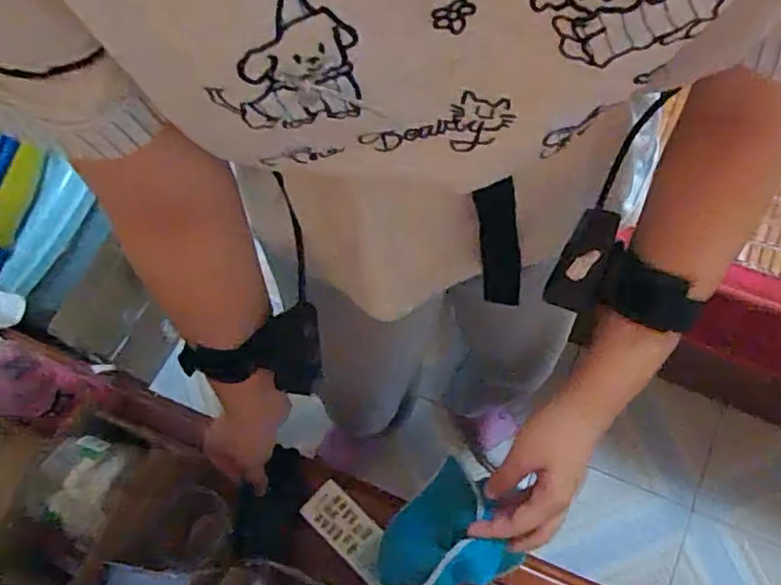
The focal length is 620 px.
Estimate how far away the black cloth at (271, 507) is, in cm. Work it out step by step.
Endpoints: (281, 446), (248, 561)
Physical span ≈ 12.1 cm
Apparent span = sqrt((281 - 248)^2 + (561 - 446)^2) = 120 px
Depth = focal length * physical span / apparent span = 620 * 12.1 / 120 = 62.5 cm
